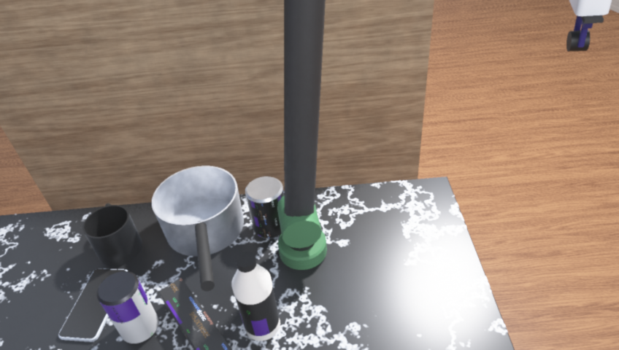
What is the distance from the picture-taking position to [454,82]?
8.313ft

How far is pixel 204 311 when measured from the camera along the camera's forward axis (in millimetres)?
817

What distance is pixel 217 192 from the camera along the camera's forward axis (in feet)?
3.508

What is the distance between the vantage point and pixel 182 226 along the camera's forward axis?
35.58 inches

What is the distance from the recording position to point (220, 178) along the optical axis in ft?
3.394

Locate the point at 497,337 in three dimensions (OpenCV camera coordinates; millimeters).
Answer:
(305, 264, 785)

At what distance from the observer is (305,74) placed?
66.8 centimetres

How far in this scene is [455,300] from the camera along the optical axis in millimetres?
843

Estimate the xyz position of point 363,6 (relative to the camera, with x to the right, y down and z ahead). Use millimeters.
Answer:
(122, -385, 1102)

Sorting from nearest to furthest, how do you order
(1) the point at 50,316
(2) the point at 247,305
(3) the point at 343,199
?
(2) the point at 247,305, (1) the point at 50,316, (3) the point at 343,199

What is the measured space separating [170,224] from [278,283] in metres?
0.231

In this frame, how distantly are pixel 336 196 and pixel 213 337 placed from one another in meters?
0.415

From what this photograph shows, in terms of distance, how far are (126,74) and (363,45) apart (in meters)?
0.585

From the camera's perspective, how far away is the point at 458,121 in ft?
7.471

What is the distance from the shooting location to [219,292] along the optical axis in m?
0.894

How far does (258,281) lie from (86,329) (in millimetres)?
353

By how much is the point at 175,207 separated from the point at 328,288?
390 mm

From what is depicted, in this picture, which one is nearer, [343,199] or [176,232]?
[176,232]

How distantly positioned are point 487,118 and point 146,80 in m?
1.645

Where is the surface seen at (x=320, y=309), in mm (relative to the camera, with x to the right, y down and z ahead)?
(19, 237, 850)

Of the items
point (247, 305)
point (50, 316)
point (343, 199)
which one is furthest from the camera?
point (343, 199)

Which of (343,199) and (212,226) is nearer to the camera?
(212,226)
